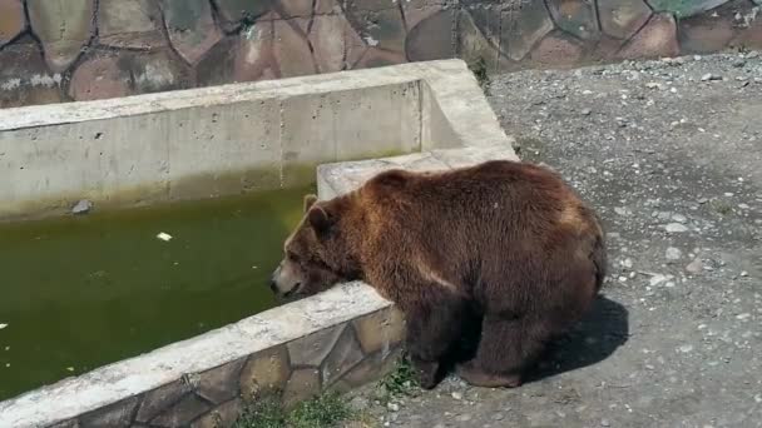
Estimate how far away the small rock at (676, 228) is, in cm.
833.6
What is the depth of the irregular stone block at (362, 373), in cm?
682.8
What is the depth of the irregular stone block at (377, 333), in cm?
677.0
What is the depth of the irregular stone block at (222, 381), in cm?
622.3
